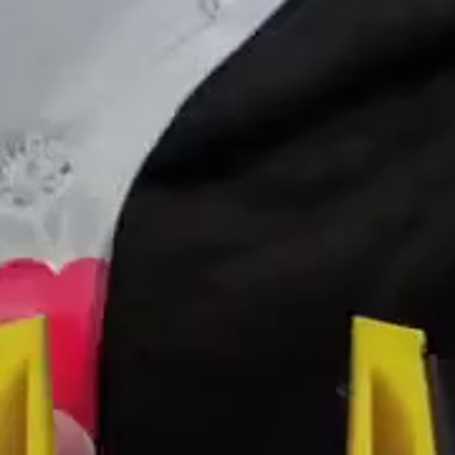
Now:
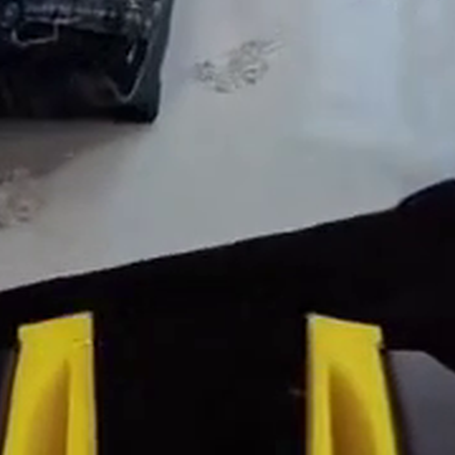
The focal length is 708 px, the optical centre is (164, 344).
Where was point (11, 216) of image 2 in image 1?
out of view
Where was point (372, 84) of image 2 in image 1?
out of view
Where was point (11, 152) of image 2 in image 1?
out of view
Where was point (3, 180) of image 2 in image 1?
out of view
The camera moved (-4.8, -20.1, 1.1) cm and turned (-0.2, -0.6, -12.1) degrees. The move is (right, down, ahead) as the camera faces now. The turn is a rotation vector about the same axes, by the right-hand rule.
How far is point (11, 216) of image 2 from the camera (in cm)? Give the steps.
Same point in image 1: out of view, so can't triangulate
Depth by eye ≈ 29.1 cm
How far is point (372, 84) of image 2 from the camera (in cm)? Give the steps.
Same point in image 1: out of view, so can't triangulate
Depth by eye ≈ 30.1 cm
